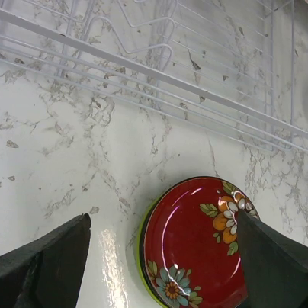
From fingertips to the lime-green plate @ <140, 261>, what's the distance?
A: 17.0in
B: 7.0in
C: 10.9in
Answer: B
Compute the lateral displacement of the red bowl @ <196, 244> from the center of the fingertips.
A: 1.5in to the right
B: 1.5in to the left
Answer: A
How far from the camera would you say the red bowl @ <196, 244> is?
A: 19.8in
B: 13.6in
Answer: B
